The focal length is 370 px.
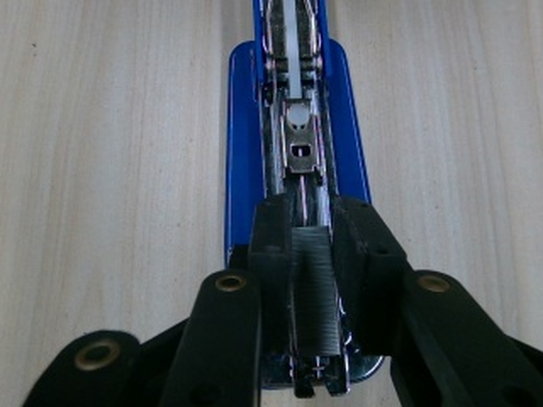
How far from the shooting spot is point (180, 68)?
15.9cm

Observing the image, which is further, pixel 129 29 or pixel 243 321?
pixel 129 29

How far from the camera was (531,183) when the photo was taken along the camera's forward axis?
150mm

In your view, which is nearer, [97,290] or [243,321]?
[243,321]

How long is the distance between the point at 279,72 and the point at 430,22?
0.087 meters

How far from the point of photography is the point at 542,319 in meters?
0.140

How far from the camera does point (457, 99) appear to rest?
0.515ft

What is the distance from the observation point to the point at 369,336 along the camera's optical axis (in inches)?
2.99

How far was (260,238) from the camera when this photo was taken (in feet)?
0.258

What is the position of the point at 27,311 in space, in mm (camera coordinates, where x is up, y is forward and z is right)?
(-41, 141, -92)

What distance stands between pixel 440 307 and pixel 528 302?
0.108 m

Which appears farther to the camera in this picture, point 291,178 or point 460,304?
point 291,178

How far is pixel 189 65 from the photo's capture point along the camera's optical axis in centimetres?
15.9

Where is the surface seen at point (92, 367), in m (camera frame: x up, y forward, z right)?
(-0.024, 0.054, -0.026)

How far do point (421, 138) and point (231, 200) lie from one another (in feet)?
0.275

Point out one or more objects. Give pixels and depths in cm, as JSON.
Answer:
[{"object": "blue stapler", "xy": [248, 143], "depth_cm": 13.8}]

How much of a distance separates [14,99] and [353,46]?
14.7 centimetres

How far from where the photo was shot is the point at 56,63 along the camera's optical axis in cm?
16.0
